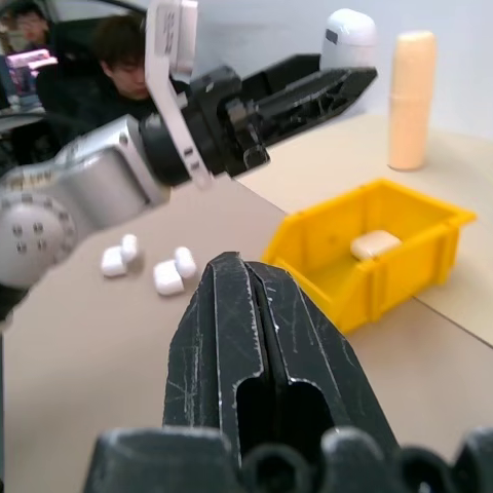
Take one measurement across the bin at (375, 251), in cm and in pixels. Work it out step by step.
Physical size ≈ 12.4 cm
Edge pixels: (344, 194), (403, 300)
Size in pixels = √((403 - 344)² + (300 - 194)²) = 121 px
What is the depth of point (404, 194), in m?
0.426
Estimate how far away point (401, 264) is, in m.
0.346
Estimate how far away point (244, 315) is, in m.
0.067
